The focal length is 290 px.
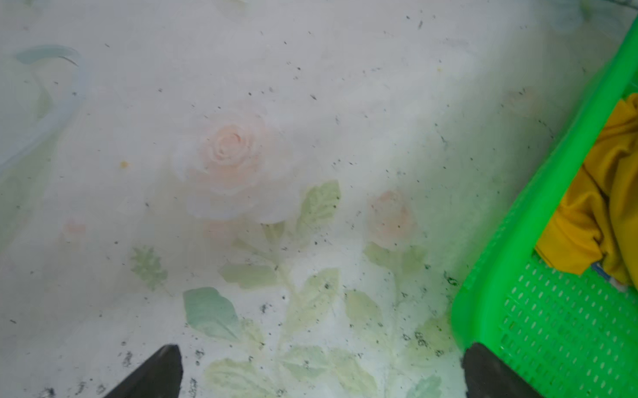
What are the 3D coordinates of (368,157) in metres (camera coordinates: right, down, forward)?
(0.045, -0.035, 0.260)

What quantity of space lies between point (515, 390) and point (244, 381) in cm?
19.7

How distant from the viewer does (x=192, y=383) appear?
0.707ft

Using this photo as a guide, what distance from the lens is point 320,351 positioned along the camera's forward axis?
0.734 feet

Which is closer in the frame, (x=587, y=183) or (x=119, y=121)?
(x=587, y=183)

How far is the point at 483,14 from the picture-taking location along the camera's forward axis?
0.979 ft

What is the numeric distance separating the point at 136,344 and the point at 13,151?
0.183 meters

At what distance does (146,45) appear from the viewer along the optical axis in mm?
272

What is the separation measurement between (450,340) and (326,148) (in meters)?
0.180

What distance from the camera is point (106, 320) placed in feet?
0.730

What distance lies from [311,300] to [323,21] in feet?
0.805

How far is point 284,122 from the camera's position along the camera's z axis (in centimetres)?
26.3

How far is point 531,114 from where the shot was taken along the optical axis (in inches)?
10.92

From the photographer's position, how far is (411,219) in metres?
0.249

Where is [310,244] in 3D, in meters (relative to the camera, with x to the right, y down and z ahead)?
(-0.007, 0.035, 0.241)

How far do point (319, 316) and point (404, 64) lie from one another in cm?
23.1

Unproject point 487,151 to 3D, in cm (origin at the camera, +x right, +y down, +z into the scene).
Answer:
(15.7, -4.1, 26.7)

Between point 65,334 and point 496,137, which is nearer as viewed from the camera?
point 65,334

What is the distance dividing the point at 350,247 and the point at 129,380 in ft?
0.592

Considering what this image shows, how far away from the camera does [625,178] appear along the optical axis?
0.673ft
